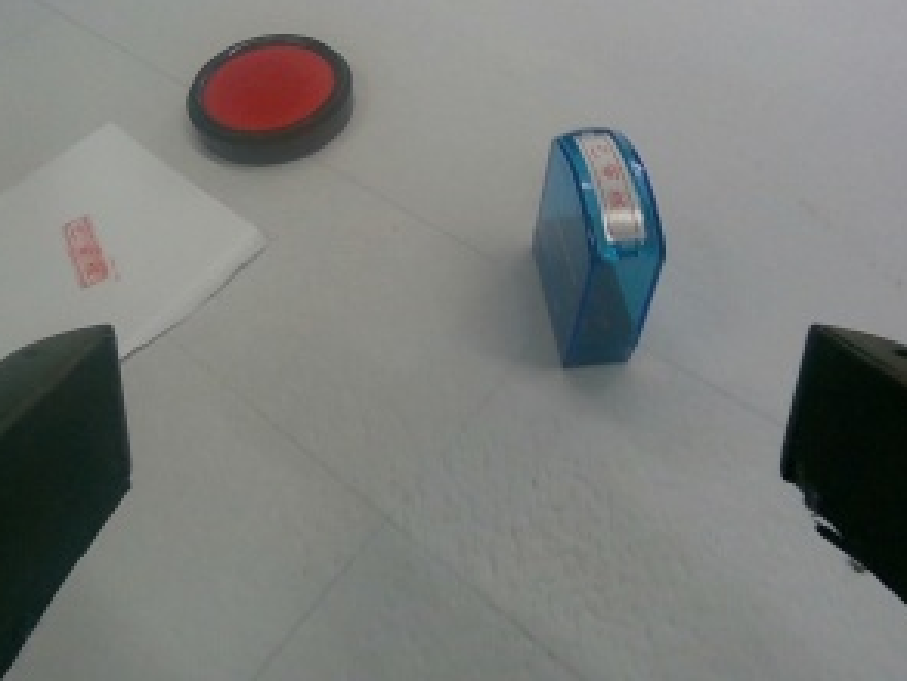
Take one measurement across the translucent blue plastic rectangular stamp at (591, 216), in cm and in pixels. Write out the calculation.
True size ≈ 7.0 cm
Edge pixels: (574, 135), (624, 362)
Size in pixels = √((624 - 574)² + (362 - 135)²) = 232 px
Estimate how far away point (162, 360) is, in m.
0.224
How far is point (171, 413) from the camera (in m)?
0.214
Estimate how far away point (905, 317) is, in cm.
20.9
